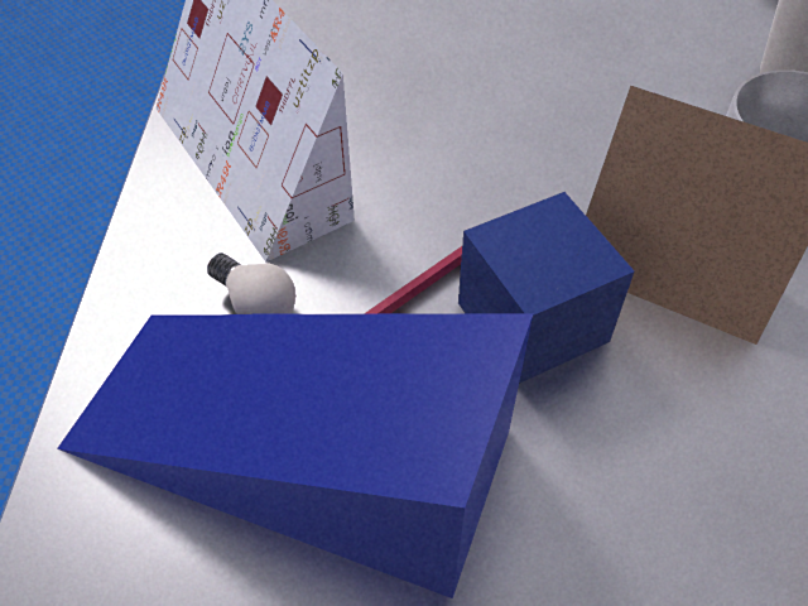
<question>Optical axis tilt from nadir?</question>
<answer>37 degrees.</answer>
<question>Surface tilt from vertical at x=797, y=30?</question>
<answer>6 degrees.</answer>
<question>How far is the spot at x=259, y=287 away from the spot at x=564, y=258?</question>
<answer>137 millimeters.</answer>
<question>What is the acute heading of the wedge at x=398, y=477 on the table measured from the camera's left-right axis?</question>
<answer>21 degrees.</answer>
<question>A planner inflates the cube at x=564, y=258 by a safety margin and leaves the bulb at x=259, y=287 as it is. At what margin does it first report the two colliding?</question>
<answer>77 millimeters.</answer>
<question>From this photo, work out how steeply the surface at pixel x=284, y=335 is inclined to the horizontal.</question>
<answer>26 degrees.</answer>
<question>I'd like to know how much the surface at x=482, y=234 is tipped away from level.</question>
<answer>0 degrees.</answer>
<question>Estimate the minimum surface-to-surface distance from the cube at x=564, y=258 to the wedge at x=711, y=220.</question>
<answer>7 millimeters.</answer>
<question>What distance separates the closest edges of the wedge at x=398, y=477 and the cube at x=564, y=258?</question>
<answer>23 millimeters.</answer>
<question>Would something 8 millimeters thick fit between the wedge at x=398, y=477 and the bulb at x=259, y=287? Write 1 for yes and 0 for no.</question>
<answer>0</answer>
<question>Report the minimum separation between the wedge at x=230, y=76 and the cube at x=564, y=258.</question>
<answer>76 millimeters.</answer>
